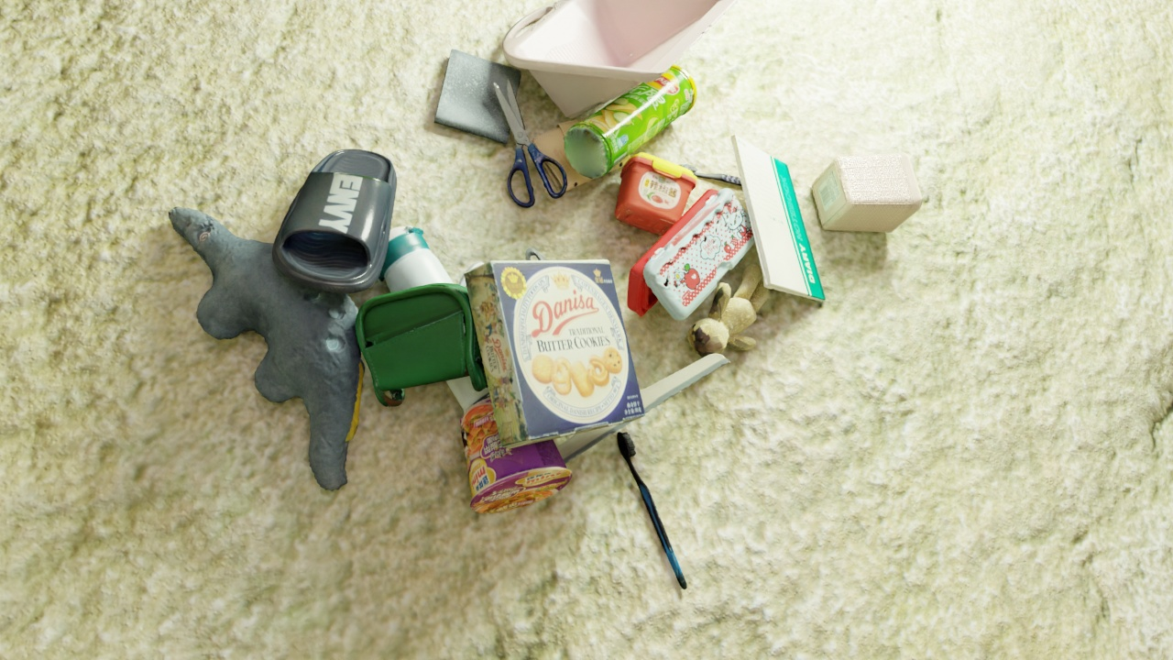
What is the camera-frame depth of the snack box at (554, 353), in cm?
87.2
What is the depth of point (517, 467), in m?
0.837
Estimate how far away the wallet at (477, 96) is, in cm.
108.5
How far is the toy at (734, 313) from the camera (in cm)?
105.7
